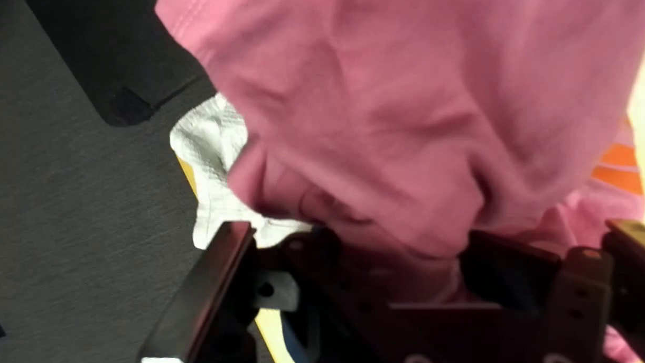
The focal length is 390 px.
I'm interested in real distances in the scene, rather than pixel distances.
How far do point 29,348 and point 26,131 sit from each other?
2.723ft

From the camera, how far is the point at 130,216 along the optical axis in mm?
1241

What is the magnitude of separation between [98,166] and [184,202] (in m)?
0.294

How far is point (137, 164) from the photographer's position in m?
1.199

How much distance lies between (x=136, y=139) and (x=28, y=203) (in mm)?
479

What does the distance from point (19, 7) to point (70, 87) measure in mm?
265

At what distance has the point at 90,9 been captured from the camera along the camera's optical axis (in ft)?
1.059

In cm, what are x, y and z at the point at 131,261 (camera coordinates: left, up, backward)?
(62.4, -26.2, -127.7)

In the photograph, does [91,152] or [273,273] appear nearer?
[273,273]

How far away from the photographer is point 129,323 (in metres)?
1.336

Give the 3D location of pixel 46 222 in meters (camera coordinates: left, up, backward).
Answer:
(0.921, -0.136, -1.310)

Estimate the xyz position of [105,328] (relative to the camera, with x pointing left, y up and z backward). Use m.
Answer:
(0.752, -0.511, -1.362)

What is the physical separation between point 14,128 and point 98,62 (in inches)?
47.79

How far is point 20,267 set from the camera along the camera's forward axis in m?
1.383

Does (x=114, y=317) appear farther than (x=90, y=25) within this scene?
Yes

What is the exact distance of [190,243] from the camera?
122.6cm

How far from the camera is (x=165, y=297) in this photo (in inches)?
50.47

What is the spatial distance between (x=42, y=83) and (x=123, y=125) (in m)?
1.118

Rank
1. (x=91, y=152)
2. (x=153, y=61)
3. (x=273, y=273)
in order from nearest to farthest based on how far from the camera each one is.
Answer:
(x=273, y=273) < (x=153, y=61) < (x=91, y=152)

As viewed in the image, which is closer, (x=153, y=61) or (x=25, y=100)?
(x=153, y=61)

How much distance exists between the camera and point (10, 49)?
119.0cm

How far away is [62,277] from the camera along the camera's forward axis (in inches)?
53.17

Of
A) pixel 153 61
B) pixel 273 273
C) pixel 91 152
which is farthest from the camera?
pixel 91 152
